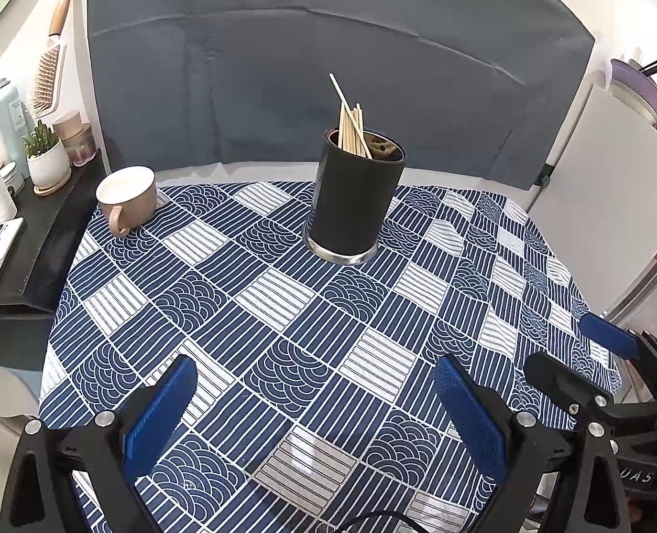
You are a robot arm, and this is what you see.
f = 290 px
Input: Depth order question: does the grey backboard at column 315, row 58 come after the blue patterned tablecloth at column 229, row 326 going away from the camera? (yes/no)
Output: Yes.
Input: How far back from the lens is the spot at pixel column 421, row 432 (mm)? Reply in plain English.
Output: Along the camera's viewing axis, the spot at pixel column 421, row 432 is 278 millimetres out.
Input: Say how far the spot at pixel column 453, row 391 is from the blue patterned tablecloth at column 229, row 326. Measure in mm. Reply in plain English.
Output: The blue patterned tablecloth at column 229, row 326 lies at a distance from the spot at pixel column 453, row 391 of about 280 millimetres.
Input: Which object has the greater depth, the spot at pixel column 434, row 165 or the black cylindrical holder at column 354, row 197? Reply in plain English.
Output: Between the spot at pixel column 434, row 165 and the black cylindrical holder at column 354, row 197, the more distant from the lens is the spot at pixel column 434, row 165.
